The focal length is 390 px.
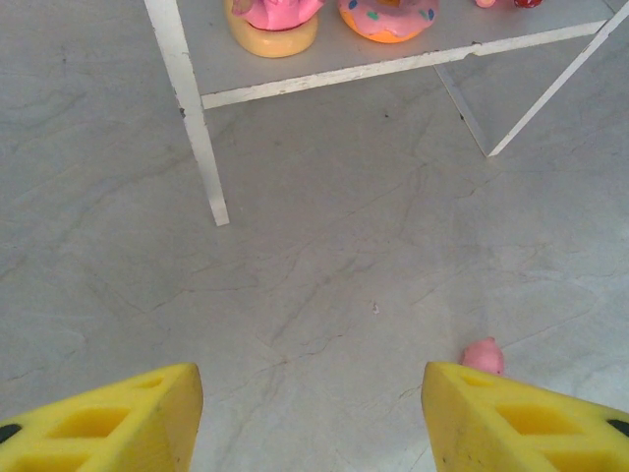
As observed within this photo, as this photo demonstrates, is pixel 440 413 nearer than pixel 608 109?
Yes

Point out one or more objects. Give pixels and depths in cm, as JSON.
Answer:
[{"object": "table", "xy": [337, 57], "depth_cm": 21.7}]

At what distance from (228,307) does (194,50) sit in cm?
19.5

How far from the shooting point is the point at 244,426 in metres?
0.289

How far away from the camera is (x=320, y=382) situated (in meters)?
0.306

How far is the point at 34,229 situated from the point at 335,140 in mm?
286

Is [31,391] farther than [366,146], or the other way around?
[366,146]

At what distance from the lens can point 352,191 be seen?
37.3 centimetres

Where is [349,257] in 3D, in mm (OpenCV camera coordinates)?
(36, 18, 348)

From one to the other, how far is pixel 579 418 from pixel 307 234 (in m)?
0.295

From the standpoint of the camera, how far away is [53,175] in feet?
1.145

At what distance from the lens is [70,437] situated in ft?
0.213

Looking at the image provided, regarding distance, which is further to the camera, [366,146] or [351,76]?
[366,146]

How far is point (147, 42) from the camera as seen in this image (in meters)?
0.417

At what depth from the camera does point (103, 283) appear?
31.8cm

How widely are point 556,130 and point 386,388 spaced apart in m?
0.344

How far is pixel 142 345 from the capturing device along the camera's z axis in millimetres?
303

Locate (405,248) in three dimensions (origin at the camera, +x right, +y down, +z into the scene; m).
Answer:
(0.089, 0.010, 0.357)
